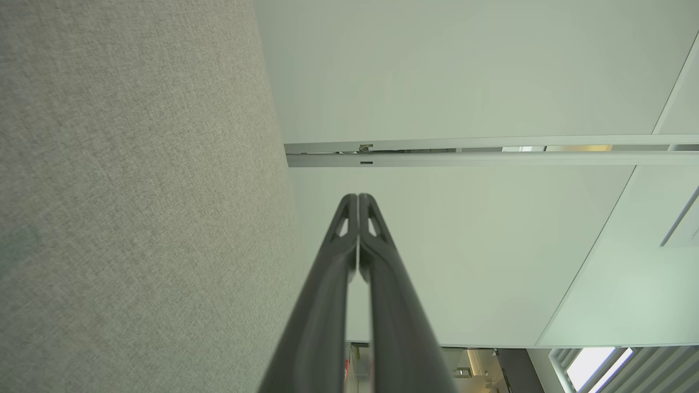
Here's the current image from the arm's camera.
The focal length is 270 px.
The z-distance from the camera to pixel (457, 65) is 0.58 m.
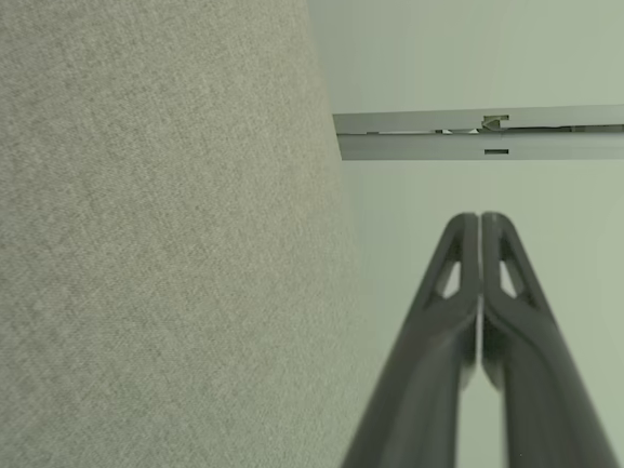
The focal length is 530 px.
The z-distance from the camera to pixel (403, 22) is 0.63 m.
